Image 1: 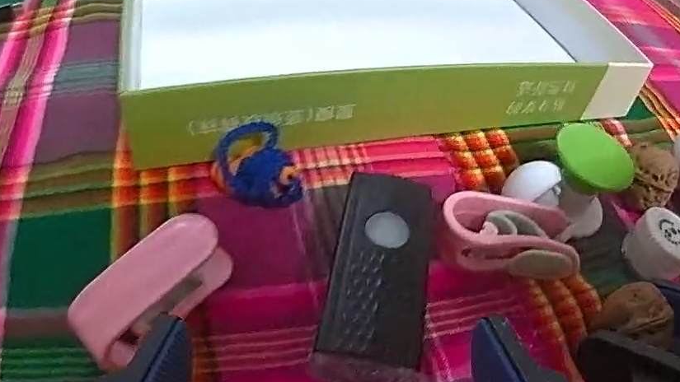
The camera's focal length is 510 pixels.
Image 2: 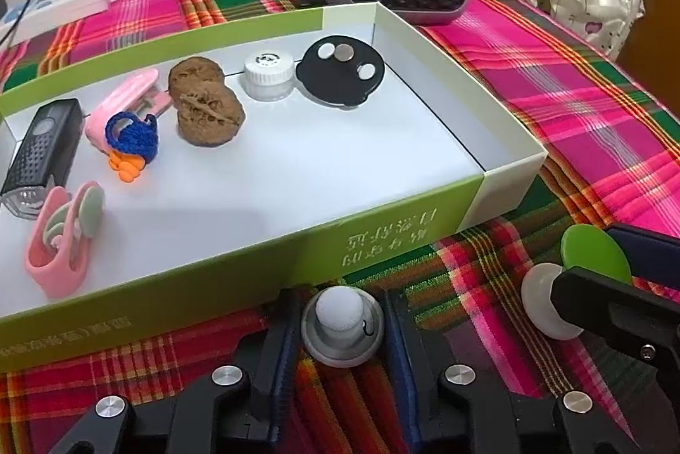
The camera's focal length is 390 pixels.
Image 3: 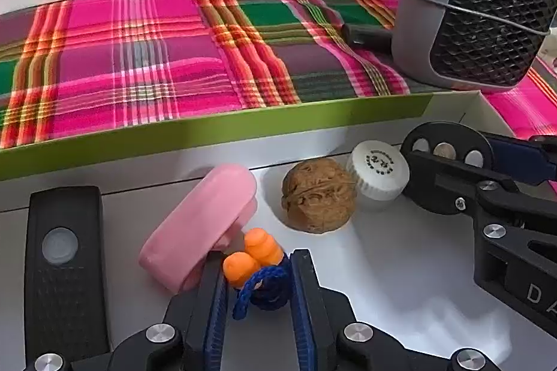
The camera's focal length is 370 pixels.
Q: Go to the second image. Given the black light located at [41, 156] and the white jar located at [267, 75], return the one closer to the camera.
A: The black light.
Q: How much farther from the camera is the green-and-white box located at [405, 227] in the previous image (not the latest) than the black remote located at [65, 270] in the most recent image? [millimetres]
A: 27 mm.
